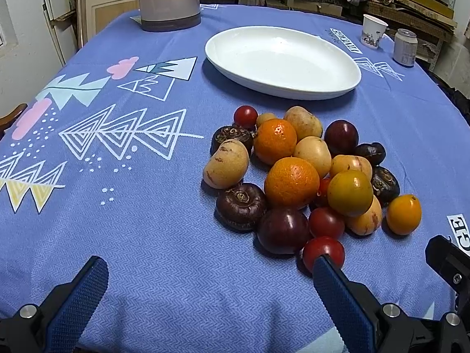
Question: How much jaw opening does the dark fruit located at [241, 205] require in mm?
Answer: roughly 41 millimetres

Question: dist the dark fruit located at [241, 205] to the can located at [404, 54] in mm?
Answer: roughly 626 millimetres

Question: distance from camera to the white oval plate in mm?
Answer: roughly 394 millimetres

